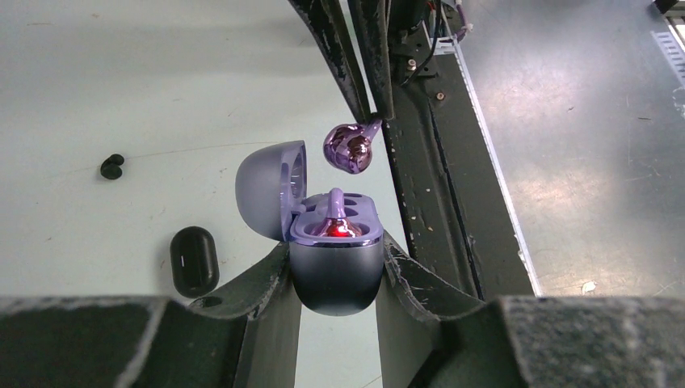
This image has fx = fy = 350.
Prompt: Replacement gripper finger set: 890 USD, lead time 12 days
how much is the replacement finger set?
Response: 890 USD

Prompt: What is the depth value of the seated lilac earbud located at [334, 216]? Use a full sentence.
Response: From the look of it, the seated lilac earbud located at [334, 216] is 9.6 centimetres from the camera.

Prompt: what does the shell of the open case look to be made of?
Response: Smooth plastic

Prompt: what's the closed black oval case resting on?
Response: The pale tabletop

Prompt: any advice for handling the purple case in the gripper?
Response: Grip it gently and keep it upright so nothing falls out and the hinged lid isn't strained.

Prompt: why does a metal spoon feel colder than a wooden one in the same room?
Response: Metal conducts heat away from your hand faster than wood does.

